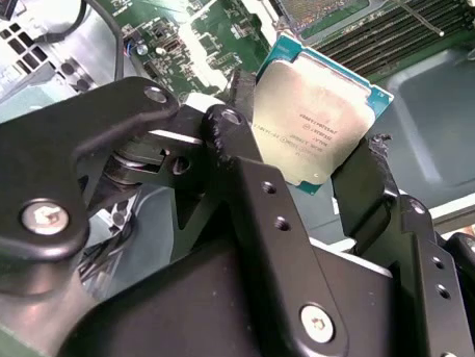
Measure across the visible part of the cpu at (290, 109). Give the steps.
Physical size ≈ 4.1 cm
Edges: (254, 89), (354, 146)
Size in the image = √((354 − 254)² + (146 − 89)²) = 115 px
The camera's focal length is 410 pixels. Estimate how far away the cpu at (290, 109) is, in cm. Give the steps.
Distance = focal length × physical size / size in the image = 410 × 4.1 / 115 = 14.6 cm
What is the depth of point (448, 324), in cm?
7.5
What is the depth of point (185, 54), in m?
0.311
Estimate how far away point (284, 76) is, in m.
0.139
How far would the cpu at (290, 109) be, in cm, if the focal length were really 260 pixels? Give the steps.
Distance = focal length × physical size / size in the image = 260 × 4.1 / 115 = 9.3 cm
